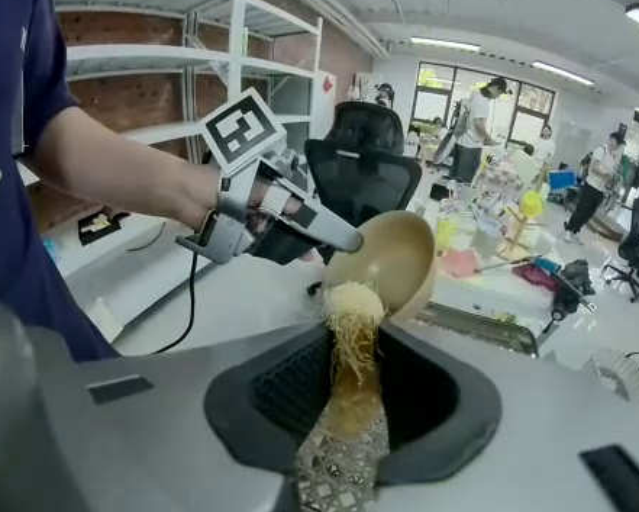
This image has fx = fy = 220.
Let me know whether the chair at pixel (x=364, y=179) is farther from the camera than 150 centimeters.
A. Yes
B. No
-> B
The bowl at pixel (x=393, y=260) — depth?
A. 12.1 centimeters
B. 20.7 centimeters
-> B
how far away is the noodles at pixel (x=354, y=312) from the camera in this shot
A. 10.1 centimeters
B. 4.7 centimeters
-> A
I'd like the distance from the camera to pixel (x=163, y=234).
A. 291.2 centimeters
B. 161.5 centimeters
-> B
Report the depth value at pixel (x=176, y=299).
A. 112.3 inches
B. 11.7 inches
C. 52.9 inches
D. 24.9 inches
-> C
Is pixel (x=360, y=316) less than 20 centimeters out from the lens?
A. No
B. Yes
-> B
